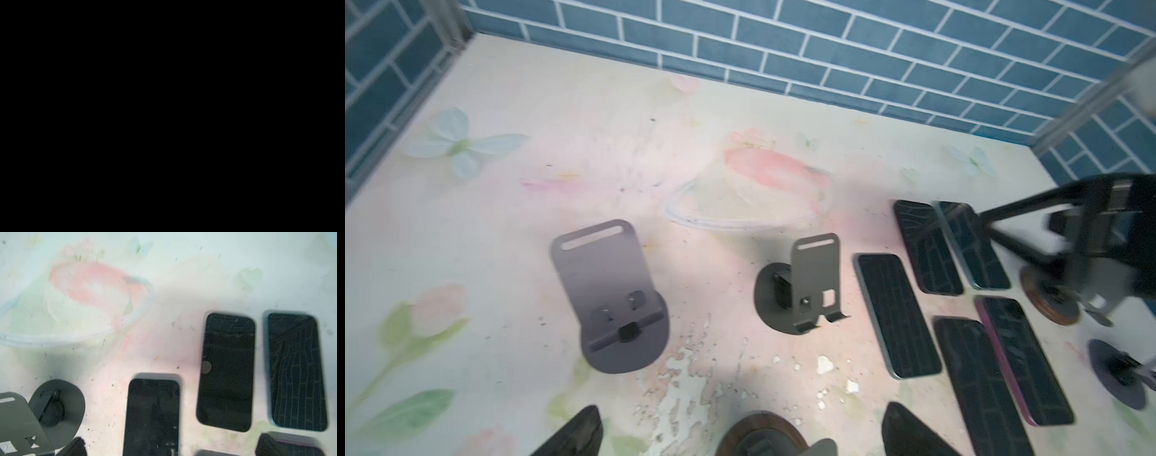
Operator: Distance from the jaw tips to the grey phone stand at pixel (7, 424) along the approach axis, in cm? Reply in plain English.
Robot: 5.8 centimeters in the pointing direction.
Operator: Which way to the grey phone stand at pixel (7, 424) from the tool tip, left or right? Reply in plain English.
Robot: Going by the photo, left.
